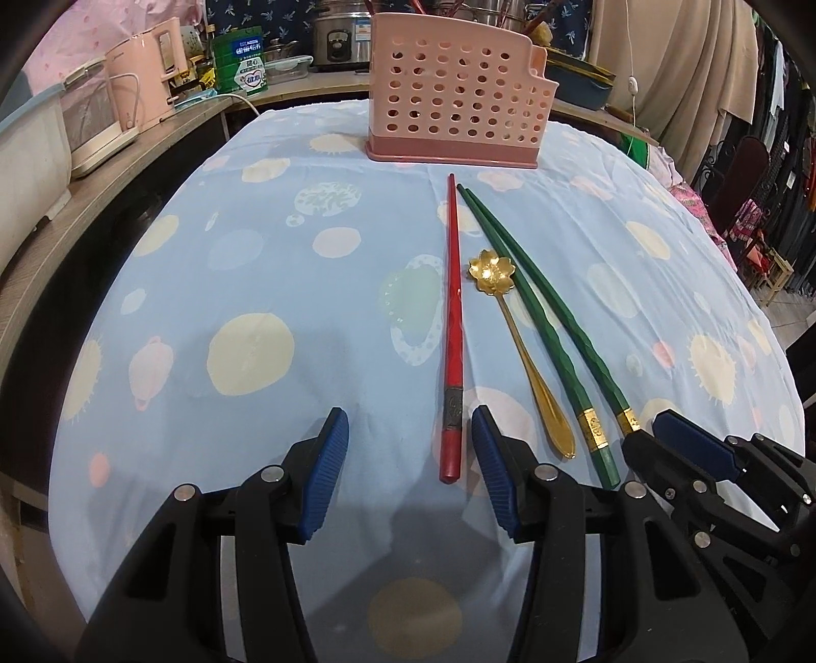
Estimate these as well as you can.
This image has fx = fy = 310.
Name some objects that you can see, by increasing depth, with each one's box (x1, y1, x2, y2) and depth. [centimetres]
1. green chopstick: [457, 185, 620, 489], 11.0 cm
2. red chopstick: [440, 173, 463, 483], 11.5 cm
3. gold flower spoon: [469, 250, 575, 459], 16.9 cm
4. pink plastic basket: [366, 13, 557, 168], 21.1 cm

